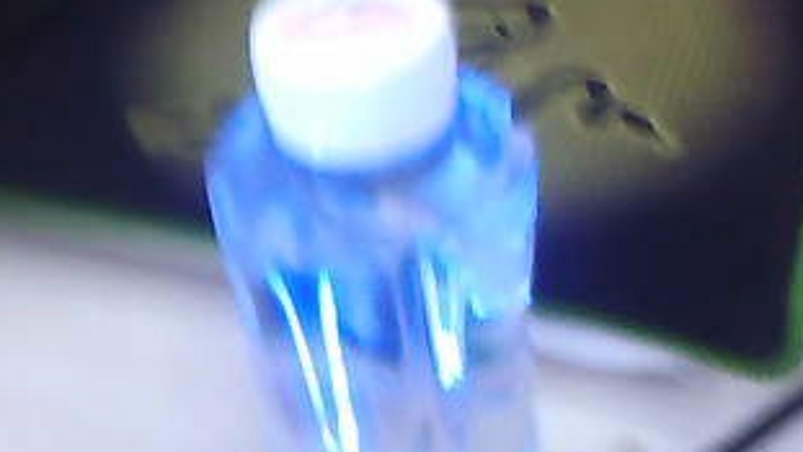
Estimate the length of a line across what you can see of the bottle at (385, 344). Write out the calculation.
Real span ≈ 4.9 cm
Edge pixels: (251, 344), (530, 344)
Span in pixels = 530 - 251 = 279 px
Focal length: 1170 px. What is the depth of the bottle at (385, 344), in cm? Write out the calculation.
Depth = focal length · real span / span in pixels = 1170 · 4.9 / 279 = 20.5 cm
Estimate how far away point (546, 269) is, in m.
0.29
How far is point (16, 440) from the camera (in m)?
0.34
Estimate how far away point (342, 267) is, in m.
0.18
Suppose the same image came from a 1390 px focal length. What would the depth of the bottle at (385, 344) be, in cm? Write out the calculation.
Depth = focal length · real span / span in pixels = 1390 · 4.9 / 279 = 24.4 cm
